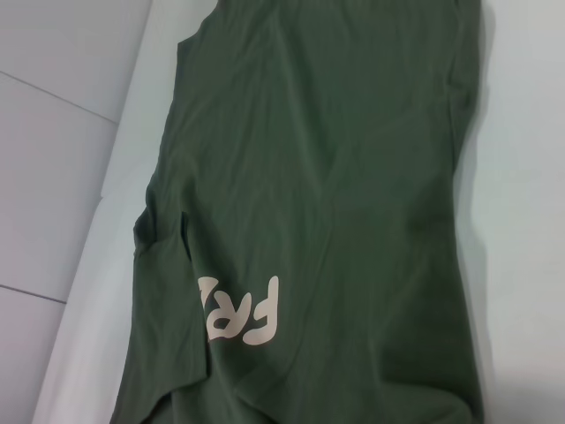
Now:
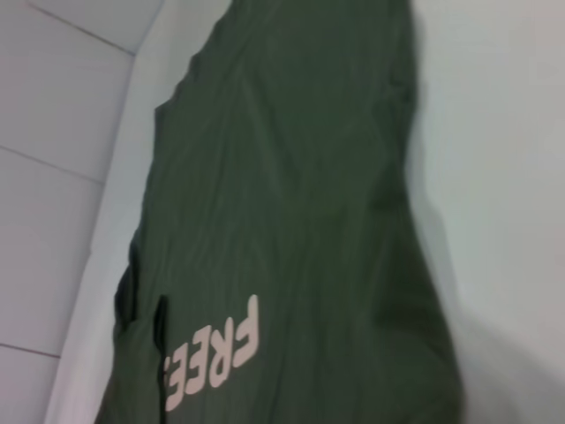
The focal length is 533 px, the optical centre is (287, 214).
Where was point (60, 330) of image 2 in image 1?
[68, 275]
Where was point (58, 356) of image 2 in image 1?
[64, 302]
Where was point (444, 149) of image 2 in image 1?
[531, 206]
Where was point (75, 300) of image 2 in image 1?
[84, 245]
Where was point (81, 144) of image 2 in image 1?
[95, 79]
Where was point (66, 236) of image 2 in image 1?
[77, 178]
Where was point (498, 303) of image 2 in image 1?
out of view
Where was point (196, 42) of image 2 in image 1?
out of view
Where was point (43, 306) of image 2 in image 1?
[51, 249]
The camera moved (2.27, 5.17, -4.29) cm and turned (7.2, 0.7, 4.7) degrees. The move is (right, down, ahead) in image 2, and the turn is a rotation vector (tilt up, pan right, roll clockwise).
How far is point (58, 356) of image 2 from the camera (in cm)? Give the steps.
In image 1: (64, 302)
Lens distortion: small
Without the rotation = (64, 302) rotated by (-7.2, -0.7, -4.7) degrees = (60, 392)
Disparity in y = 392 - 356 = 36 px
Pixels from centre = 392 - 214 = 178 px
Depth = (focal length * move down - pixels from centre * move ahead) / disparity = (533 * 5.17 - 178 * (-4.29)) / 36 = (2755.61 - (-763.62)) / 36 = 3519.23 / 36 = 97.8 cm
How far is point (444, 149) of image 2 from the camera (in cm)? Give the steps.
In image 1: (531, 206)
Lens distortion: small
Without the rotation = (531, 206) rotated by (-7.2, -0.7, -4.7) degrees = (525, 253)
Disparity in y = 253 - 149 = 104 px
Pixels from centre = 253 - 214 = 39 px
Depth = (focal length * move down - pixels from centre * move ahead) / disparity = (533 * 5.17 - 39 * (-4.29)) / 104 = (2755.61 - (-167.31)) / 104 = 2922.92 / 104 = 28.1 cm
